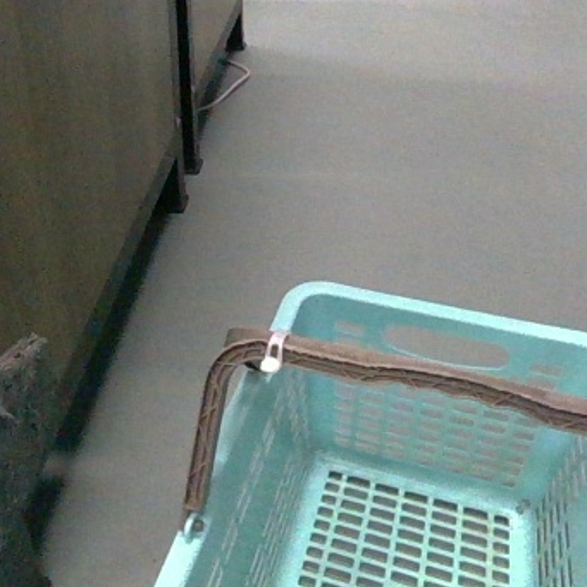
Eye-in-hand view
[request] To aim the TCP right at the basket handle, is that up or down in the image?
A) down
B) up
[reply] A) down
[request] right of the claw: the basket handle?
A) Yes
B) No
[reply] A) Yes
